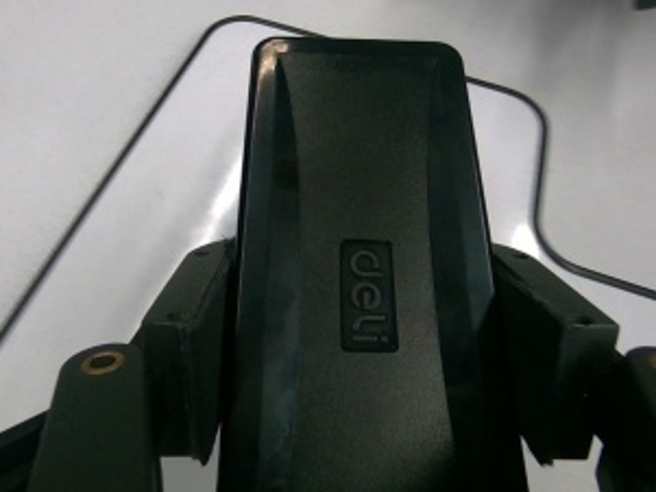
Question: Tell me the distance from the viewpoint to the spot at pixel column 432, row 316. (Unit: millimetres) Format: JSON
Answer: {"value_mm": 78}

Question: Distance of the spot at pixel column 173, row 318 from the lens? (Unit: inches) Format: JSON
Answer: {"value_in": 2.6}

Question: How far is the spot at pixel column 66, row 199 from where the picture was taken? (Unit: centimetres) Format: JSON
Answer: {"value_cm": 17.8}

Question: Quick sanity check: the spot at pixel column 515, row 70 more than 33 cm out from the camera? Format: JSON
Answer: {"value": false}

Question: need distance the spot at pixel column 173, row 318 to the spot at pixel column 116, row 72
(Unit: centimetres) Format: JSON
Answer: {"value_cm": 18.6}

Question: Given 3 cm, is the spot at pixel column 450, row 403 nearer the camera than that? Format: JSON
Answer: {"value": false}

